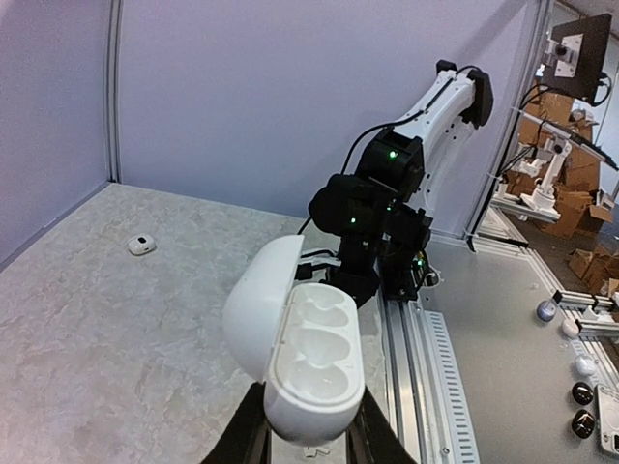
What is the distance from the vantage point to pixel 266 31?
25.55 inches

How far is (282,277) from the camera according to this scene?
0.09 metres

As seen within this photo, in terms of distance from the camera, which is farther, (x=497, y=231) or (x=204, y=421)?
(x=497, y=231)

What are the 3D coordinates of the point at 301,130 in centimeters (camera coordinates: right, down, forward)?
(-1.3, -23.1, 75.8)

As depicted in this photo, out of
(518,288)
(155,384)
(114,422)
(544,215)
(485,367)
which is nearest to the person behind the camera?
(114,422)

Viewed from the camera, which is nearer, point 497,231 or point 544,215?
point 497,231

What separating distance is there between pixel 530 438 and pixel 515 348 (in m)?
0.20

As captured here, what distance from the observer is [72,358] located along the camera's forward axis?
35.1 centimetres

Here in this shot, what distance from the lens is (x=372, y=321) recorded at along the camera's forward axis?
0.54 m

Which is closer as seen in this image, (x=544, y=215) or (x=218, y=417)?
(x=218, y=417)

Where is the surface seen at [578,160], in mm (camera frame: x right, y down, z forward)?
(3291, -805, 2991)

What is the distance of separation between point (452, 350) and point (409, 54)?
61.3 centimetres

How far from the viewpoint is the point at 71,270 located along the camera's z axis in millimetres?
490

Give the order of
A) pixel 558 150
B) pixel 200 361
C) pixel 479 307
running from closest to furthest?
pixel 200 361 → pixel 479 307 → pixel 558 150

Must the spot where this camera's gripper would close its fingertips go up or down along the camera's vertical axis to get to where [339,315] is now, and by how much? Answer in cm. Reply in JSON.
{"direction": "up", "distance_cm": 2.7}

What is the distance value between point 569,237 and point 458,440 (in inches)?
163.12

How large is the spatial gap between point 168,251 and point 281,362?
0.58 metres

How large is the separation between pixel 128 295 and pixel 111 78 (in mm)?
598

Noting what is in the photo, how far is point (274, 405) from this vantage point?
0.225ft

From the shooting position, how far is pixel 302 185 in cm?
82.5

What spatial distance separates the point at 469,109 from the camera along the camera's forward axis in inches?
19.57

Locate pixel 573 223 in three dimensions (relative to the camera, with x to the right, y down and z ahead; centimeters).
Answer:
(321.6, -4.5, 308.6)

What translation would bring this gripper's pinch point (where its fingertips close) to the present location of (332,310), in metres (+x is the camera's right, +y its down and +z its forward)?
(0.007, -0.028, 0.002)

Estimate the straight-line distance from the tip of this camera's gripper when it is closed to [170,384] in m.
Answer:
0.36

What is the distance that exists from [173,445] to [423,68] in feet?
2.68

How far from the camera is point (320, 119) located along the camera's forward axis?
741 millimetres

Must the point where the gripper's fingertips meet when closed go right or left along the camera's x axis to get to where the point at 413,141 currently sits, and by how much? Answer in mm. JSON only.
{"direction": "right", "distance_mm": 143}
